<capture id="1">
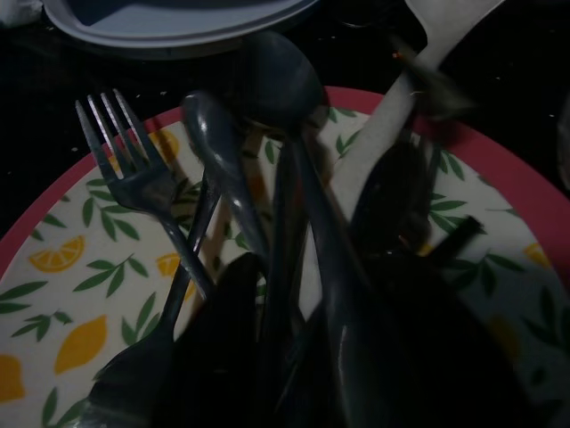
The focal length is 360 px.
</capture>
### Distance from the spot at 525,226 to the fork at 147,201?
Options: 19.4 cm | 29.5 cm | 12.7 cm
12.7 cm

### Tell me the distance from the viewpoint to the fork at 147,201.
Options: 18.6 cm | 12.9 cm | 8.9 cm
12.9 cm

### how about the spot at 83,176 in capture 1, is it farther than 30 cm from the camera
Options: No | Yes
No

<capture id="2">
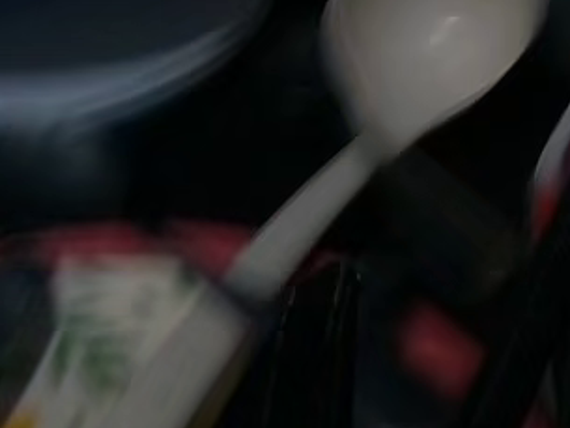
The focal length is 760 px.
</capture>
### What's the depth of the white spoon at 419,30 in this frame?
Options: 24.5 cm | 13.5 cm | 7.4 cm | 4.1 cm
24.5 cm

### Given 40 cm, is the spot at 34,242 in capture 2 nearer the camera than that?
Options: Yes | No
Yes

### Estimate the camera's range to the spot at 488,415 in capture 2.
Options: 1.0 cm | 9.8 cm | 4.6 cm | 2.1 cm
9.8 cm

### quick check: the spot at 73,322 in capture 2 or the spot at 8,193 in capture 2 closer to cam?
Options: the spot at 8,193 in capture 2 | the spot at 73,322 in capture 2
the spot at 73,322 in capture 2

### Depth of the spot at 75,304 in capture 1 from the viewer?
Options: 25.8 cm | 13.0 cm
13.0 cm

